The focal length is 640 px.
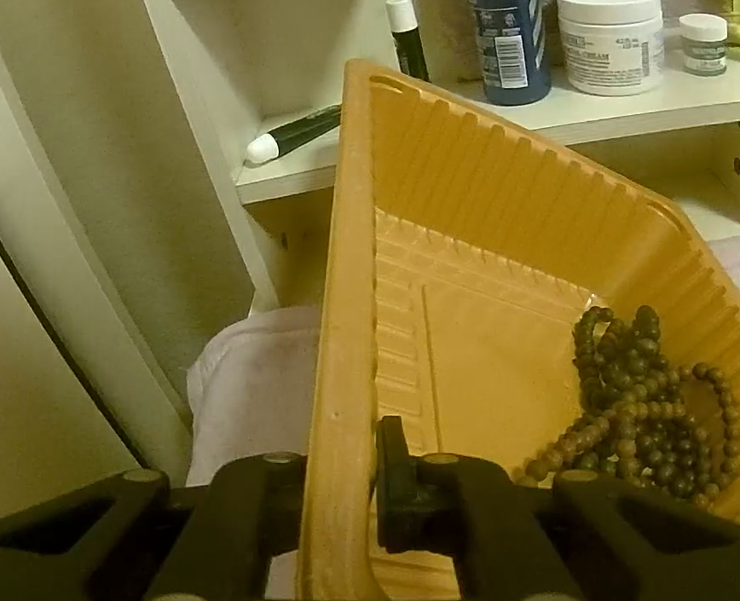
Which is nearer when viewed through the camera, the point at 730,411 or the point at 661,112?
the point at 730,411

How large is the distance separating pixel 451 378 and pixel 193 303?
0.346 metres

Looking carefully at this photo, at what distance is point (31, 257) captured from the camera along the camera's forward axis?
17.26 inches

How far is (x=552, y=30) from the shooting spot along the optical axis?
1.155 ft

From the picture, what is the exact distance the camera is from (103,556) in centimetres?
6.7

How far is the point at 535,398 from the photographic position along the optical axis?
0.251 metres

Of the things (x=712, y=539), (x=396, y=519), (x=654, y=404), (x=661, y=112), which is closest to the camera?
(x=712, y=539)

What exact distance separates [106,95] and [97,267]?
0.133 meters

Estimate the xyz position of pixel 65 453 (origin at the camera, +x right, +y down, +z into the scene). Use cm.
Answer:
(-25.1, 12.8, 47.0)

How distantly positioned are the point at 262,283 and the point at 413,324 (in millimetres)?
166

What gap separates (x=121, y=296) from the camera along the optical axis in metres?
0.516

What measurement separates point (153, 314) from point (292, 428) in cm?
25.9

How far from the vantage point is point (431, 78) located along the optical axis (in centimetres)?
38.0

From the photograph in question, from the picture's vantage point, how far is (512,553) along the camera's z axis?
71mm

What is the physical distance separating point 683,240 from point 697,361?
74 mm

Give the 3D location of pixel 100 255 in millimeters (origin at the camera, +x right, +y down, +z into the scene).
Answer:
(-222, -36, 487)

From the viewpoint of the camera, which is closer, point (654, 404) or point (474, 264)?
point (654, 404)

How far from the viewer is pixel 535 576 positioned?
6.6 cm

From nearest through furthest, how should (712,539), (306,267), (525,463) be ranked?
(712,539) < (525,463) < (306,267)

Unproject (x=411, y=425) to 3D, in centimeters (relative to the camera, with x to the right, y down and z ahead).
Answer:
(1.4, 4.1, 20.7)

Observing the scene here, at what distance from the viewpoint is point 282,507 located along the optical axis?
0.308 feet

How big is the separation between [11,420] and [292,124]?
0.296 m

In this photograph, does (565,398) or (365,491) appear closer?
(365,491)
